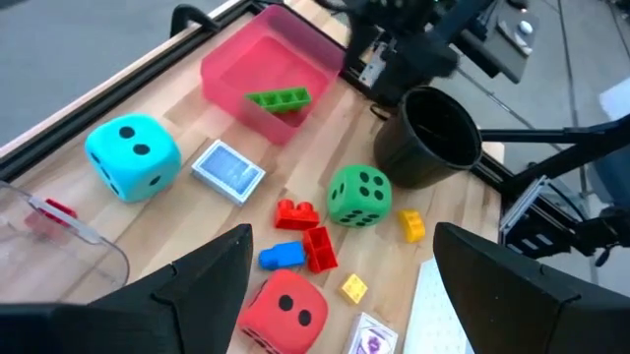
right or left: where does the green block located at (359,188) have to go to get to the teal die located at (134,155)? Left.
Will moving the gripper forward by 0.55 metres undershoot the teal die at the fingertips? No.
